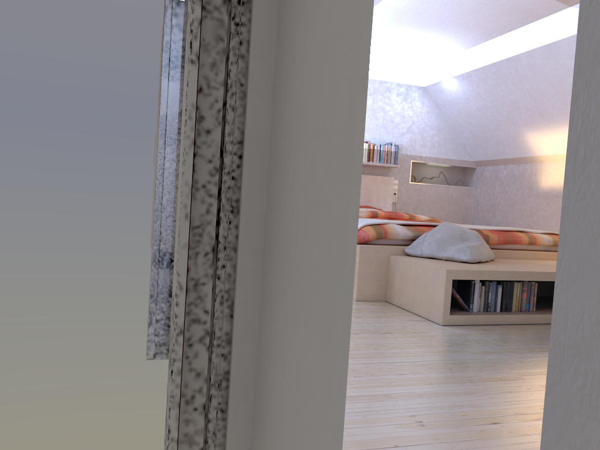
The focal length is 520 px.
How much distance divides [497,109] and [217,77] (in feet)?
18.3

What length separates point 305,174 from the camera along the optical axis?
83 centimetres

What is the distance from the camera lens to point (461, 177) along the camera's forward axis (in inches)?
291

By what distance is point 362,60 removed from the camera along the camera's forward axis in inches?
25.8

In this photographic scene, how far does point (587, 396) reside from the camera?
28.6 inches

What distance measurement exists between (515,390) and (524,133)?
4.70m

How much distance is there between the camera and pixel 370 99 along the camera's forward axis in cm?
656

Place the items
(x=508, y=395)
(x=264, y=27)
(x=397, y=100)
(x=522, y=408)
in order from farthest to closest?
(x=397, y=100) > (x=508, y=395) > (x=522, y=408) > (x=264, y=27)

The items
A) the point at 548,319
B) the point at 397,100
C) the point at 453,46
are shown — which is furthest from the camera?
the point at 397,100

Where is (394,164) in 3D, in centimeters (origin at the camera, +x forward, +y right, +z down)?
(650, 118, -76)

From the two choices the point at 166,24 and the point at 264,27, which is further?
the point at 166,24

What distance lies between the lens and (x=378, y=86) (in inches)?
259

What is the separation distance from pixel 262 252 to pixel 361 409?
759mm

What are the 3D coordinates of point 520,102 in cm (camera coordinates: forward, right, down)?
(560, 237, -132)

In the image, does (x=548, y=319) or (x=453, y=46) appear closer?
(x=548, y=319)

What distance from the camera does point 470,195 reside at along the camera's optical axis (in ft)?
23.3

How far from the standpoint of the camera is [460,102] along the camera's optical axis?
641 cm

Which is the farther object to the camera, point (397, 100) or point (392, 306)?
point (397, 100)

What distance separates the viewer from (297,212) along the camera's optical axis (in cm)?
86

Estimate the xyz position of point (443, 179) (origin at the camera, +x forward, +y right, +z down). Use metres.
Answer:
(7.31, 2.02, -0.64)

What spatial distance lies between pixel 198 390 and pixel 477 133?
6224mm

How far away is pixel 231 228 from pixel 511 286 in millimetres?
2401

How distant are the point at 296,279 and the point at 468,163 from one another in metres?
6.70
